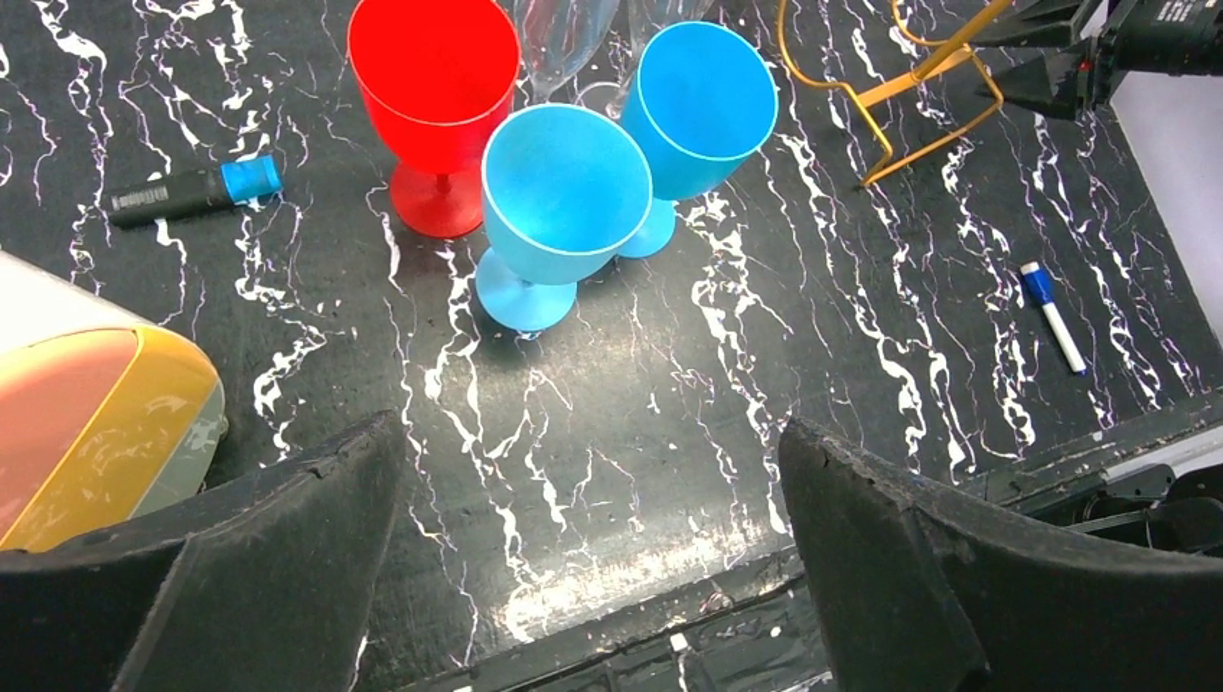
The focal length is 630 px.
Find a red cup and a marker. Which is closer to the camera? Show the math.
Red cup: pixel (434, 54), depth ~ 34.8 cm
Marker: pixel (1037, 281), depth ~ 56.7 cm
Depths: 34.8 < 56.7
Answer: red cup
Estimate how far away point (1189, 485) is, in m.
0.46
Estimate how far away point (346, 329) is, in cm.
42.7
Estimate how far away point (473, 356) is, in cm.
44.3
